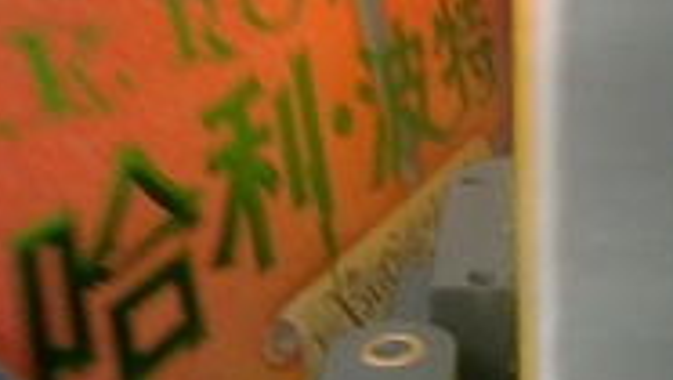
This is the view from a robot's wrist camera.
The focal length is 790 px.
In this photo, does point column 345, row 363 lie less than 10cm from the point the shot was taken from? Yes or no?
yes

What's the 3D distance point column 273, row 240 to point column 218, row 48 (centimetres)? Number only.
2.5

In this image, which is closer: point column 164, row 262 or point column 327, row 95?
point column 164, row 262

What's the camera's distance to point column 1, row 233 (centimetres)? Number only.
7.3

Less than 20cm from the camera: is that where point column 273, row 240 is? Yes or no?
yes

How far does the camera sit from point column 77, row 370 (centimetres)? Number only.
8.0

